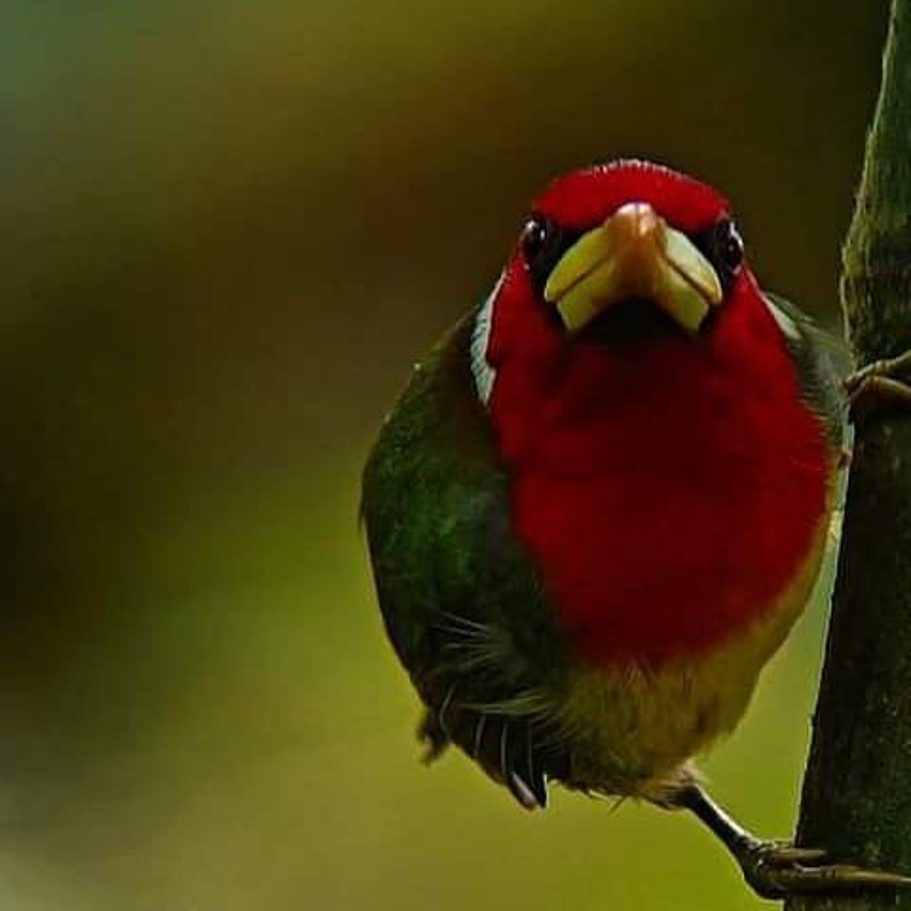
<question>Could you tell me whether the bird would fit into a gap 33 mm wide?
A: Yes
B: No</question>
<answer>B</answer>
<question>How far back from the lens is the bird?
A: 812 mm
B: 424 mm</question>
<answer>B</answer>
